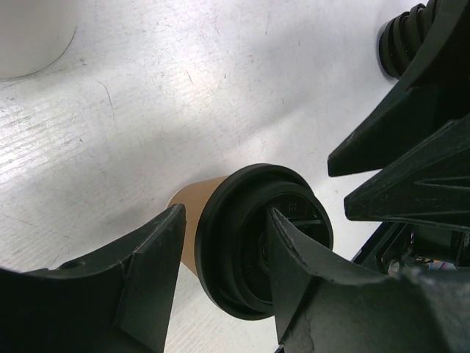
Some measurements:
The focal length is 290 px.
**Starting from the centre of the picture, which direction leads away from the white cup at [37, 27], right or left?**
Right

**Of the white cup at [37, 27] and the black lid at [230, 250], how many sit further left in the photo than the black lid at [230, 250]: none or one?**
One

